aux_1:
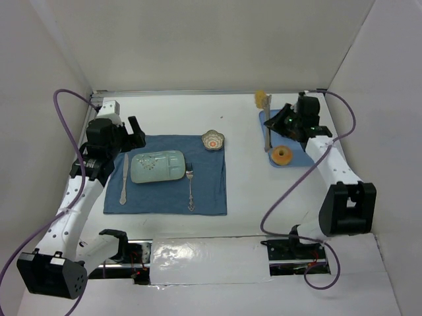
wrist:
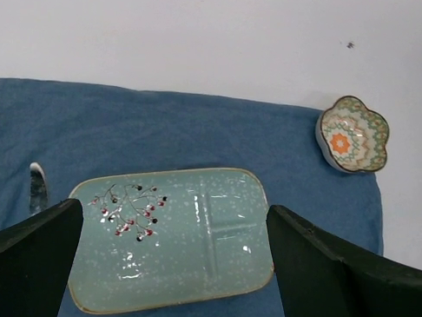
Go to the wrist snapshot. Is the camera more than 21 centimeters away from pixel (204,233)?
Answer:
Yes
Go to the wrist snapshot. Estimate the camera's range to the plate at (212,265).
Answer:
Close to 36.6 centimeters.
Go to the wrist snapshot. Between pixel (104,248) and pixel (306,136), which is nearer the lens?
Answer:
I'd say pixel (104,248).
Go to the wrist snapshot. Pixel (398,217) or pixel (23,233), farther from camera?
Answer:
Pixel (398,217) is more distant.
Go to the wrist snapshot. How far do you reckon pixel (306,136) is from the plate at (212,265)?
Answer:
I get 20.3 centimeters.
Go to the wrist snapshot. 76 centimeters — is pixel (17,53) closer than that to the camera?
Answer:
Yes
